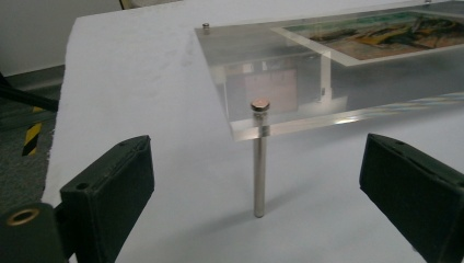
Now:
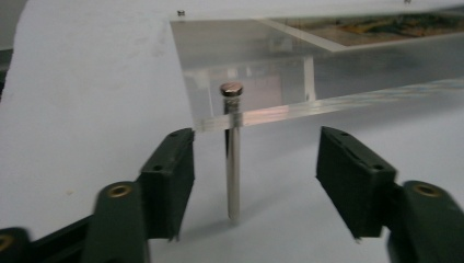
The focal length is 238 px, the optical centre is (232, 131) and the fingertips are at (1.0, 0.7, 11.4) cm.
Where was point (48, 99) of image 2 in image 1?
[95, 107]
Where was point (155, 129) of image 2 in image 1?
[187, 132]
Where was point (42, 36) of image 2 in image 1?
[87, 54]
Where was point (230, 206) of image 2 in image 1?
[256, 204]
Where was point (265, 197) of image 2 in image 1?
[288, 191]
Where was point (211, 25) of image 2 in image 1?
[234, 36]
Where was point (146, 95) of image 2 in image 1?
[178, 101]
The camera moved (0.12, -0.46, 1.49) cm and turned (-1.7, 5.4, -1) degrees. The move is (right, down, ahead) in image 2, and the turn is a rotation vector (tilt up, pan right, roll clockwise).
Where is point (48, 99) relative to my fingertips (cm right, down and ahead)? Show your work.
Match in image 1: (95, 107)
Lens distortion: small
With the camera's turn undone = (95, 107) rotated by (1.7, -5.4, 1) degrees = (63, 95)
Shift in x = 63 - 48 = 15 px
Pixels from centre = 63 - 232 = -169 px
Depth = (focal length * move right - pixels from centre * move ahead) / shift = (238 * 0.12 - (-169) * 1.49) / 15 = (28.56 - (-251.81)) / 15 = 280.37 / 15 = 18.7 cm
Right of the camera: about -14.6 cm
Down from the camera: about -2.6 cm
Offset = (right, down, depth) - fingertips = (-14.6, -2.6, 18.7) - (1.0, 0.7, 11.4) = (-15.6, -3.3, 7.3) cm
If I closed now, would that point be between the fingertips? no
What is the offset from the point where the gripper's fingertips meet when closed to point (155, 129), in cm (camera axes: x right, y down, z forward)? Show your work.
Match in image 1: (187, 132)
Lens distortion: small
With the camera's turn undone = (187, 132) rotated by (1.7, -5.4, 1) degrees = (163, 124)
Shift in x = 163 - 155 = 8 px, too small to triangulate
Depth: about 16.7 cm
Right of the camera = (x - centre x) * depth / focal length = (155 - 232) * 16.7 / 238 = -5.4 cm
Down from the camera = (y - centre y) * depth / focal length = (129 - 131) * 16.7 / 238 = -0.1 cm
Offset = (right, down, depth) - fingertips = (-5.4, -0.1, 16.7) - (1.0, 0.7, 11.4) = (-6.4, -0.8, 5.3) cm
If I closed now, would that point be between the fingertips? no
